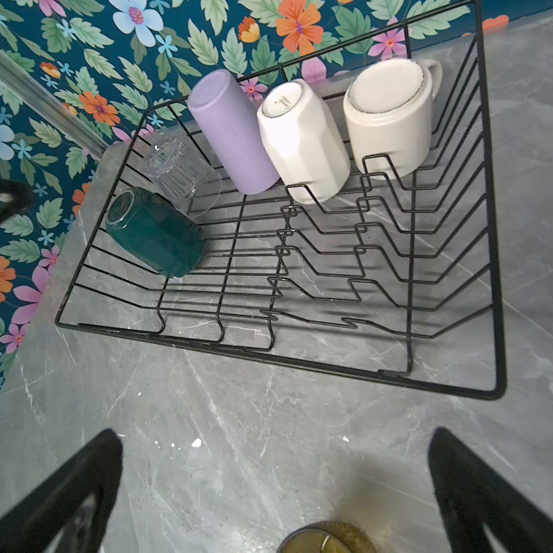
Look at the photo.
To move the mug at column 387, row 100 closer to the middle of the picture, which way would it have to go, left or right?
left
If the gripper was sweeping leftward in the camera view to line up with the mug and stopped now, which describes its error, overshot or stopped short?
overshot
